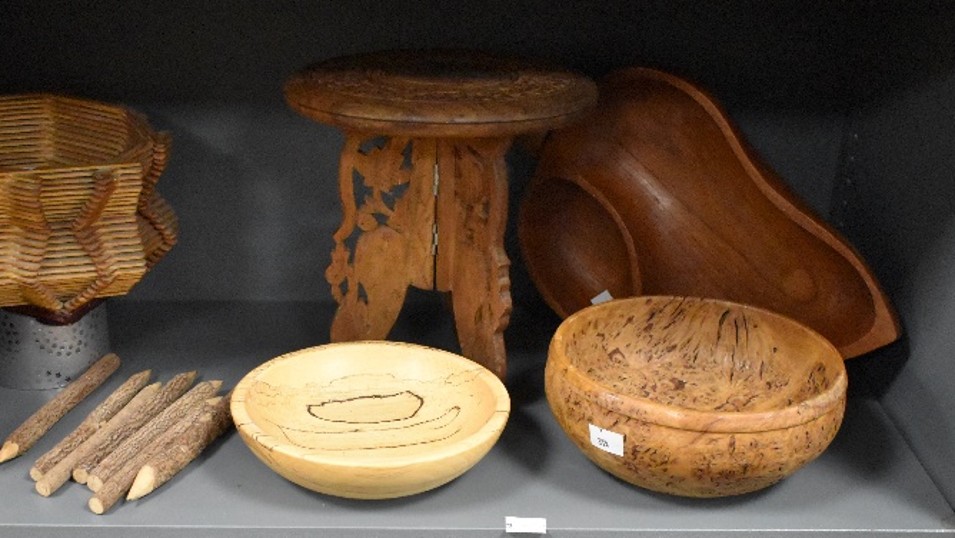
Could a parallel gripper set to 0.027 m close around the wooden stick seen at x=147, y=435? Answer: yes
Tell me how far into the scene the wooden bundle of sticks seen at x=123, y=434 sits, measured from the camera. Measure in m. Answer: 1.28 m
